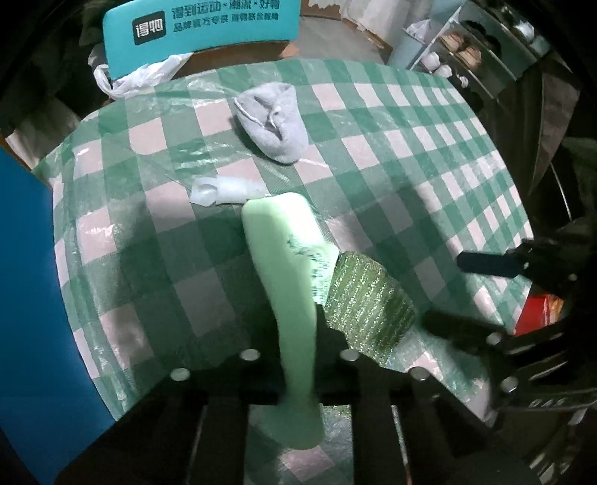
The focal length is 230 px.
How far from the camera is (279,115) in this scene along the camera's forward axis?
132mm

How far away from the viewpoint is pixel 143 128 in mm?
134

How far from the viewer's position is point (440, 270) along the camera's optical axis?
0.192 meters

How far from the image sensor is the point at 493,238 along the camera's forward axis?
22.8 cm

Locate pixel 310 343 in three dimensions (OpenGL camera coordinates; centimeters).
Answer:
(0.6, -4.0, -9.4)

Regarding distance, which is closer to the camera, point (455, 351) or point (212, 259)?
point (212, 259)

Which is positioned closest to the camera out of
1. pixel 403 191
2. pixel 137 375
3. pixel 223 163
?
pixel 137 375

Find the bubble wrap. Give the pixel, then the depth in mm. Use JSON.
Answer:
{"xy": [368, 299], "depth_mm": 148}

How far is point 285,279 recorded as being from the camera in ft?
0.401

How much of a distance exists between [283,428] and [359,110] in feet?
0.894

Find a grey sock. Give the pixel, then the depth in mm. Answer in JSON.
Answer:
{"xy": [272, 123], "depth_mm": 135}

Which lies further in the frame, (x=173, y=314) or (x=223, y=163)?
(x=223, y=163)

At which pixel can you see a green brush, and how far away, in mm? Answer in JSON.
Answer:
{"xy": [284, 257], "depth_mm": 126}

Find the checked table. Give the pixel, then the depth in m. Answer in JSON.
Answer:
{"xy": [429, 149], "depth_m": 0.230}

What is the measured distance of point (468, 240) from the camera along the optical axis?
0.703 feet

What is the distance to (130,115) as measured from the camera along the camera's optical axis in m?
0.128

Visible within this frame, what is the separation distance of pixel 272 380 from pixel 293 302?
47 millimetres

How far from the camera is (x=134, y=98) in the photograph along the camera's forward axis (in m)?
0.127

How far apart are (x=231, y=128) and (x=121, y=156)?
0.092 m

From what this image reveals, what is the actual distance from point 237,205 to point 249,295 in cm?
6.1

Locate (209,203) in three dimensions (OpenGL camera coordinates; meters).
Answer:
(-0.058, 0.032, -0.142)
